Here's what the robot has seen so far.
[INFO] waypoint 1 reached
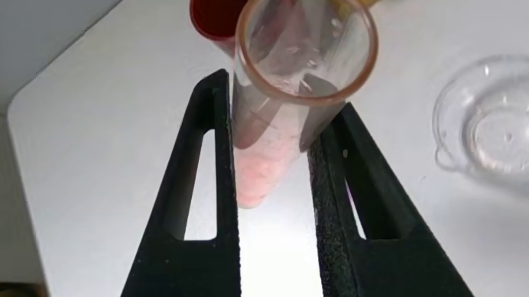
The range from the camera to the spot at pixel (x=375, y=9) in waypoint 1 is 42.7 cm.
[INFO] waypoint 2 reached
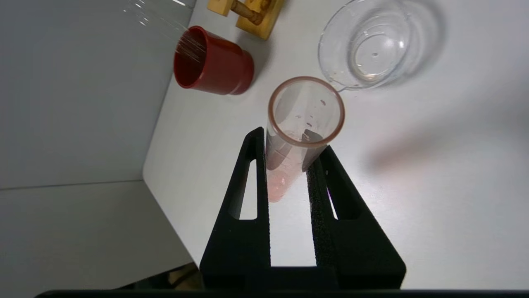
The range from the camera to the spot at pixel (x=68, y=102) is 46.4 cm.
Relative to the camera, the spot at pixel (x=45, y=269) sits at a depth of 63.7 cm.
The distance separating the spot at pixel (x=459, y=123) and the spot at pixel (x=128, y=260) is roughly 90.0 cm.
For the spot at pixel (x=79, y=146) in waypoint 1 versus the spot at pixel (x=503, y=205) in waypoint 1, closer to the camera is the spot at pixel (x=503, y=205) in waypoint 1.
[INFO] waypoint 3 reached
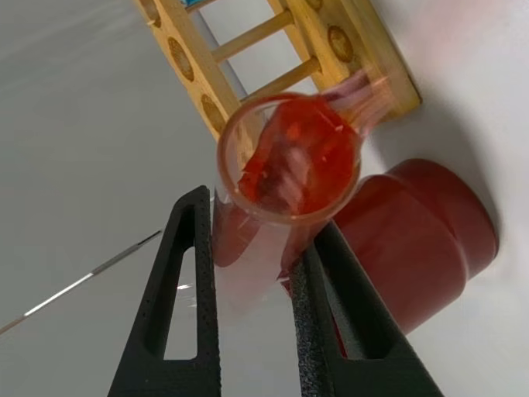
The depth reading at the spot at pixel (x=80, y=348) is 40.7 cm.
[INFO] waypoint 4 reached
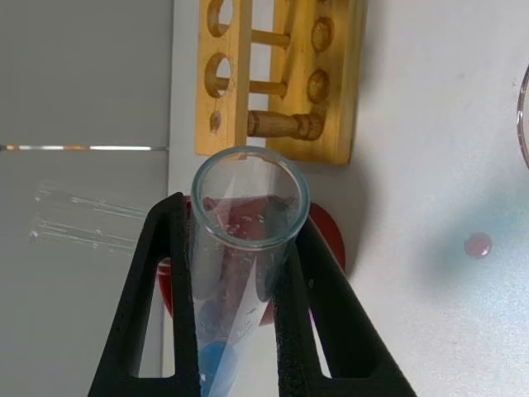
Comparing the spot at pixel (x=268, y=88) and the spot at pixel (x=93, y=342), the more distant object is the spot at pixel (x=93, y=342).
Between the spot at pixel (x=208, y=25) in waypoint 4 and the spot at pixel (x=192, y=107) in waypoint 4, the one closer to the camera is the spot at pixel (x=208, y=25) in waypoint 4.
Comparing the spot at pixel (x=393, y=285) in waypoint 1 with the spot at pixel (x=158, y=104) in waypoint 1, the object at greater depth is the spot at pixel (x=158, y=104) in waypoint 1.
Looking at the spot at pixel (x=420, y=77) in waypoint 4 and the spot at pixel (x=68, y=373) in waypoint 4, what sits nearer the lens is the spot at pixel (x=420, y=77) in waypoint 4.
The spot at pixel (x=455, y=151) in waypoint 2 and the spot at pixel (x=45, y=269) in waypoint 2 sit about 85.3 cm from each other.
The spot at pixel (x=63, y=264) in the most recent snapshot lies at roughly 44.6 cm from the camera.
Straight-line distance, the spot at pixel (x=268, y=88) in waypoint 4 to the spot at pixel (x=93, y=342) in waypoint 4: 29.4 cm.
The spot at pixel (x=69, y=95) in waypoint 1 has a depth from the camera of 57.1 cm.
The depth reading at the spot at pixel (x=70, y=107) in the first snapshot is 56.6 cm.
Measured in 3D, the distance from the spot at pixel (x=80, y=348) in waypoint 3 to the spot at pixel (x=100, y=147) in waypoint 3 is 17.3 cm.
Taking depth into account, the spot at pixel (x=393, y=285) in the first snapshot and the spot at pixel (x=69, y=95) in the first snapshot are 56.2 cm apart.
